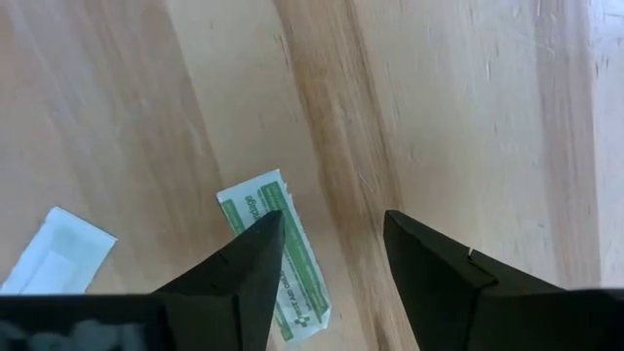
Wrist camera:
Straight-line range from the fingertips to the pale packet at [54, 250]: 9.4 cm.
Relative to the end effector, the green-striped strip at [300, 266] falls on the left.
